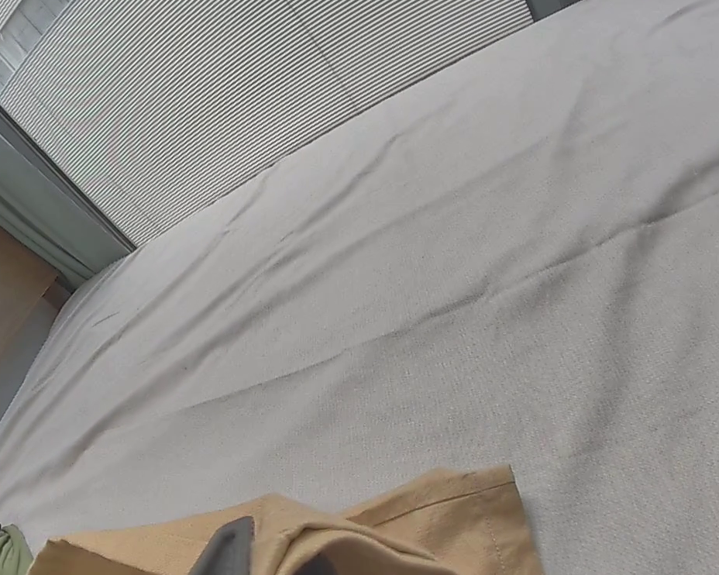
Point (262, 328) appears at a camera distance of 45.9 cm.
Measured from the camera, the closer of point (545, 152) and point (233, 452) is point (233, 452).
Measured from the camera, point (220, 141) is 101.2 cm away.
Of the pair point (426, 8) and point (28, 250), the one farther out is point (28, 250).
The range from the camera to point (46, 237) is 98.3 cm.
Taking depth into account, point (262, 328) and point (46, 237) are 100.2 cm apart.
